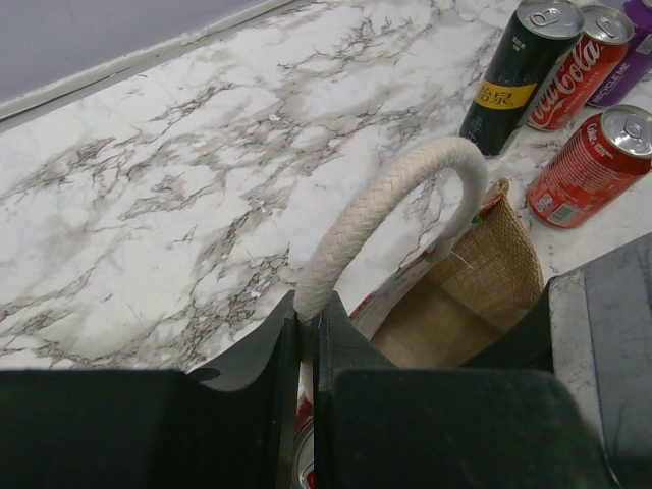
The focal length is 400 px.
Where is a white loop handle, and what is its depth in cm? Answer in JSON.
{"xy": [455, 153], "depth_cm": 10.6}
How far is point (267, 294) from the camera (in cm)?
35.6
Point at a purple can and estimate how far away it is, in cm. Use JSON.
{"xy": [635, 65], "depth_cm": 42.3}
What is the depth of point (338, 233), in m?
0.098
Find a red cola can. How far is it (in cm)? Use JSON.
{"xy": [605, 157], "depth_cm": 31.2}
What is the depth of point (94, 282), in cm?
35.1
